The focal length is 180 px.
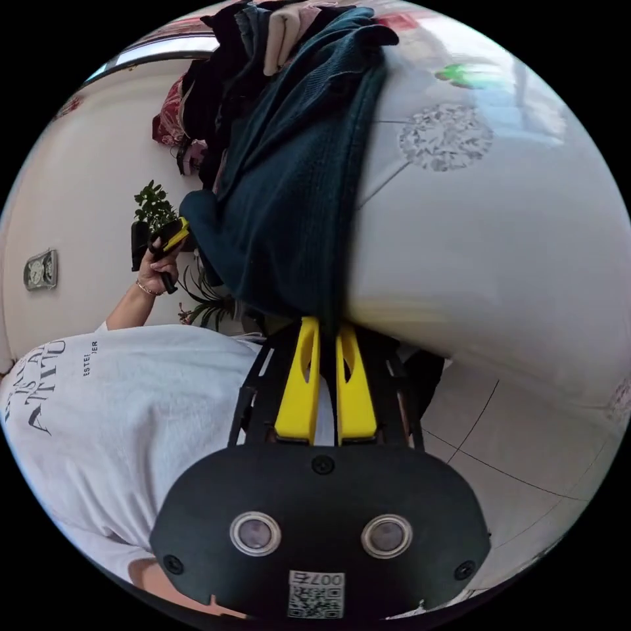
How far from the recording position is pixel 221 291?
60.92 inches

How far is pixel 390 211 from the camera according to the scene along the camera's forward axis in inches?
2.79

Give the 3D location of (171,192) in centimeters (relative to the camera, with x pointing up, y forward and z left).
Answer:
(113.0, 108.4, 125.7)

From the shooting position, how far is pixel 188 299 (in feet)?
4.80

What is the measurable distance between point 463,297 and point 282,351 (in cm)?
8.7

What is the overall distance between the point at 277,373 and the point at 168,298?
6.062ft

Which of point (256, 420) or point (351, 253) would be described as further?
point (351, 253)

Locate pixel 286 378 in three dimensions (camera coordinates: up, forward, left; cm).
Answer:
(-2.5, 8.0, 1.3)

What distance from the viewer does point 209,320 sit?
1.52 meters

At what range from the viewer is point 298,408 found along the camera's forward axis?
6.7 cm

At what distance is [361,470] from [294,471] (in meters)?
0.02

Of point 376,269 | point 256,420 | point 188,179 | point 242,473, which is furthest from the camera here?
point 188,179

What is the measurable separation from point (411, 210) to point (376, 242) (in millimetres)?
23

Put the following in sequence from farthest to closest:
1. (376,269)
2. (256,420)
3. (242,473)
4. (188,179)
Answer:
(188,179) → (376,269) → (256,420) → (242,473)

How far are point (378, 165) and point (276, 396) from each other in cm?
11.7

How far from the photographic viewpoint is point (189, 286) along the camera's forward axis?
1380 mm

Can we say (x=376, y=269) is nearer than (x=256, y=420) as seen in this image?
No

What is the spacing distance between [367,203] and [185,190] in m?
1.94

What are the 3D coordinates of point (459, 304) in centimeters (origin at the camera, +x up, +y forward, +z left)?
(0.7, 6.2, -5.9)

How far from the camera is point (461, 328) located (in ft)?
0.22

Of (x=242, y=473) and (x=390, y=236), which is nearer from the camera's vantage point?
(x=242, y=473)

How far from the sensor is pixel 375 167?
0.07 meters

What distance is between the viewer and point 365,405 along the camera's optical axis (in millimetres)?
67
